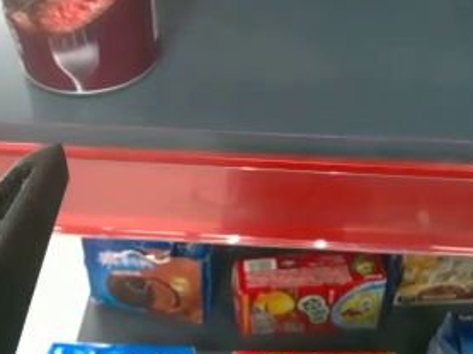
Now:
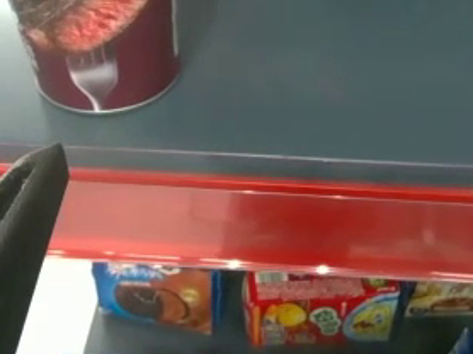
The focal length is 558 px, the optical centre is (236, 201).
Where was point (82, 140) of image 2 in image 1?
[66, 118]
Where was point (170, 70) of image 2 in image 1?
[151, 52]
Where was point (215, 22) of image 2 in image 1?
[196, 9]
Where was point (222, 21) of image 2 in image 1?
[203, 7]
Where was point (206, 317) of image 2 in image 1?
[197, 305]
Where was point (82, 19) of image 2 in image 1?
[63, 1]
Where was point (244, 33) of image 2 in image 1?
[224, 18]
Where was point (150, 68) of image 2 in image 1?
[131, 50]
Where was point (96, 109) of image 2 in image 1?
[79, 90]
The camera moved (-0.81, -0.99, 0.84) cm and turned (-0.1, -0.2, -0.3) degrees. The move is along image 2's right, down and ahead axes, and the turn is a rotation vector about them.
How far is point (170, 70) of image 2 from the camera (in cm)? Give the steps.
Match in image 1: (151, 52)
Lens distortion: small
Corrected for the turn = (151, 52) rotated by (0.1, 0.2, 0.3) degrees = (154, 51)
Disparity in y = 51 - 70 = -19 px
Pixels from centre = 51 - 201 = -150 px
Depth = (focal length * move down - pixels from centre * move ahead) / disparity = (558 * (-0.99) - (-150) * 0.84) / (-19) = (-552.42 - (-126)) / (-19) = -426.42 / (-19) = 22.4 cm
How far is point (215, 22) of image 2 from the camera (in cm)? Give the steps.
Match in image 1: (196, 9)
Lens distortion: small
Corrected for the turn = (196, 9) rotated by (0.1, 0.2, 0.3) degrees = (199, 8)
Disparity in x = 199 - 215 = -16 px
Pixels from centre = 199 - 236 = -37 px
Depth = (focal length * move right - pixels from centre * move ahead) / disparity = (558 * (-0.81) - (-37) * 0.84) / (-16) = (-451.98 - (-31.08)) / (-16) = -420.9 / (-16) = 26.3 cm
